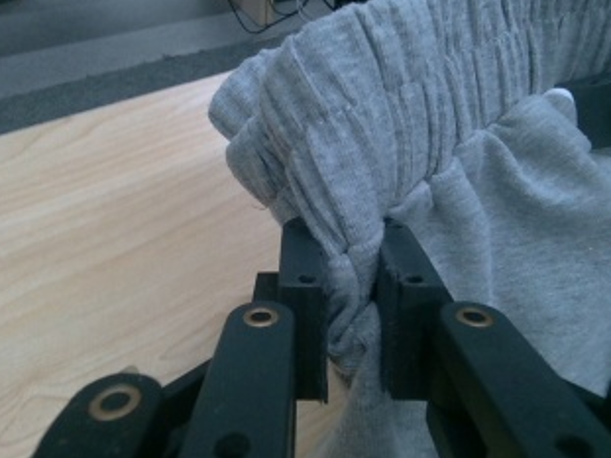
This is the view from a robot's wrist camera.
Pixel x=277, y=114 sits 0.097 metres from the camera.
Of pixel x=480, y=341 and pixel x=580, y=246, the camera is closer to pixel x=480, y=341.
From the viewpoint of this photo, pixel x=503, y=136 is 0.126 metres away.
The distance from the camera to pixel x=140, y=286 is 0.219 metres.
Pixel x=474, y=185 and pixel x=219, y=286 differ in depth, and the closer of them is pixel x=474, y=185.
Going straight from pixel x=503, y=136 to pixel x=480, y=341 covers 0.083 metres.
